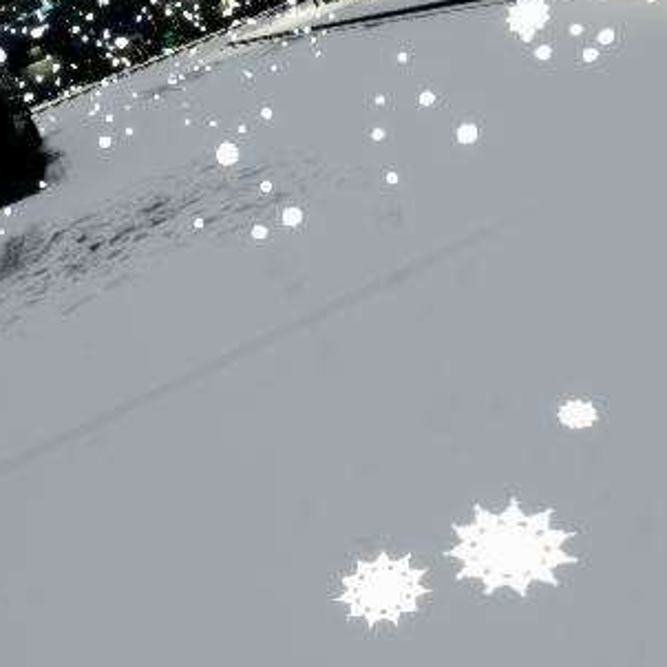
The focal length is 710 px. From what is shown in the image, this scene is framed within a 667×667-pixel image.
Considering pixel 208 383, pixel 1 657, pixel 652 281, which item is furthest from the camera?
pixel 208 383

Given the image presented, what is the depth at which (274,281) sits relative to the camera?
7035 mm

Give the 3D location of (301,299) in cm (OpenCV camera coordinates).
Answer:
(-33, -33, 647)

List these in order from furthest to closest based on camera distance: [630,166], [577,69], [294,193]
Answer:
[577,69] > [294,193] > [630,166]

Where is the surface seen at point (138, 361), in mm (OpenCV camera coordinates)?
(-1820, 248, 6372)

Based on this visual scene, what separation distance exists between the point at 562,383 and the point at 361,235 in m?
3.36

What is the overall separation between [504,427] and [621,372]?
0.73 metres

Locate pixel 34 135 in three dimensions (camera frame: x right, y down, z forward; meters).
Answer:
(-12.42, -8.23, 26.94)

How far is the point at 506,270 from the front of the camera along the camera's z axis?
5.85 metres

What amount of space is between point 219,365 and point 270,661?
2.85m

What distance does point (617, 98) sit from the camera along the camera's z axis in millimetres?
8684

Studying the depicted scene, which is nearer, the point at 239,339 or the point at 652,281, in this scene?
the point at 652,281

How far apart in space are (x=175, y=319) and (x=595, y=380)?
3.96m

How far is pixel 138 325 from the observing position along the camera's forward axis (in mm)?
7106

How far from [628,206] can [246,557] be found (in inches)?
167

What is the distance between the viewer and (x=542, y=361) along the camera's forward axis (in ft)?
15.4

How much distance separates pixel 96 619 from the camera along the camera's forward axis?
12.4 feet

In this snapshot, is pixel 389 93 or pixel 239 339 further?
pixel 389 93

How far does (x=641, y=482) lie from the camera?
3.70 m

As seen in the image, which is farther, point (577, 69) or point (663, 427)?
point (577, 69)

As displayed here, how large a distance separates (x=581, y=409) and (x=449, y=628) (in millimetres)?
1269

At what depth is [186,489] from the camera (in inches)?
178

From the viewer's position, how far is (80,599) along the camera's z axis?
3928mm
